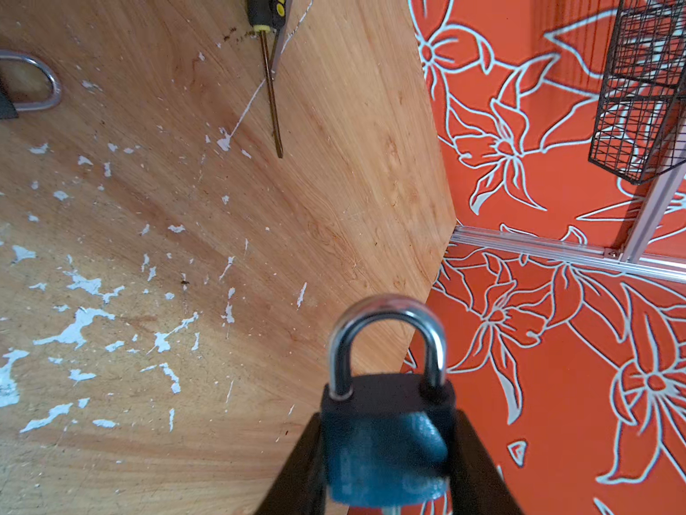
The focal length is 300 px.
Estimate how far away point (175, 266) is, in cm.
23.6
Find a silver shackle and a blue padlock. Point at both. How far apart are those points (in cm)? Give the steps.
Silver shackle: at (385, 306), depth ≈ 7.4 cm
Blue padlock: at (388, 415), depth ≈ 7.9 cm
Offset across the image ≈ 2.8 cm
Depth offset = 7.9 - 7.4 = 0.5 cm
Total distance = √(offset across the image² + depth offset²) = √(2.8² + 0.5²) = 2.8 cm
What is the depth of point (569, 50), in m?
0.43
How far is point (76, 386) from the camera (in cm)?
19.7
